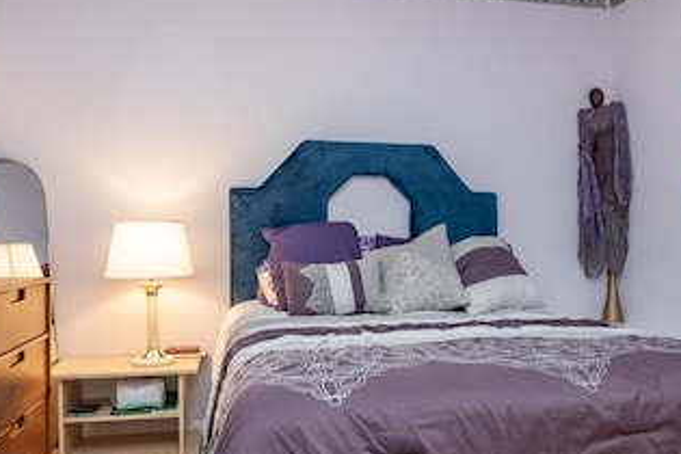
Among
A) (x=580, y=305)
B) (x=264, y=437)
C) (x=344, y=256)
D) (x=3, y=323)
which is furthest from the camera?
(x=580, y=305)

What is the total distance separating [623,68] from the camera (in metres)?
3.84

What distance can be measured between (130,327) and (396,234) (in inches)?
58.7

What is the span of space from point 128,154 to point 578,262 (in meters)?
2.60

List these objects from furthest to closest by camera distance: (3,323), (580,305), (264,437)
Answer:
(580,305) → (3,323) → (264,437)

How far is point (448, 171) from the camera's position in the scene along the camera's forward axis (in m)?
3.64

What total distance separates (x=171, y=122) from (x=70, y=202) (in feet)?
2.14

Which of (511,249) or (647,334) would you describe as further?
(511,249)

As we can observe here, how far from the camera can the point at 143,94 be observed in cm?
352

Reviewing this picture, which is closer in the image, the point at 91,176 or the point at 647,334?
the point at 647,334

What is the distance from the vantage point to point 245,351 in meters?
2.04

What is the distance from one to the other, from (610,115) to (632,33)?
0.48m

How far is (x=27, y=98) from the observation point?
3.45 meters

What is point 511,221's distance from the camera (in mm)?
3795

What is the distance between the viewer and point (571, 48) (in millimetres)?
3923

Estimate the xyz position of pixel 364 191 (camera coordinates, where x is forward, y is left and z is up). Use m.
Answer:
(3.63, -0.14, 0.18)

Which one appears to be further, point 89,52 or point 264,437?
point 89,52

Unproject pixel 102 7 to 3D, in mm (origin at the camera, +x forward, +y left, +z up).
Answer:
(3514, 1178, 1083)

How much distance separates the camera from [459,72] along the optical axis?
149 inches

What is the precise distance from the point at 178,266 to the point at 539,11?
2522 millimetres

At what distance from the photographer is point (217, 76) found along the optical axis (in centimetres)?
357

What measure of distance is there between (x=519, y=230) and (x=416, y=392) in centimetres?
251

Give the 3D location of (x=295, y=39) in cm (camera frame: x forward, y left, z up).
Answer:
(364, 23, 98)
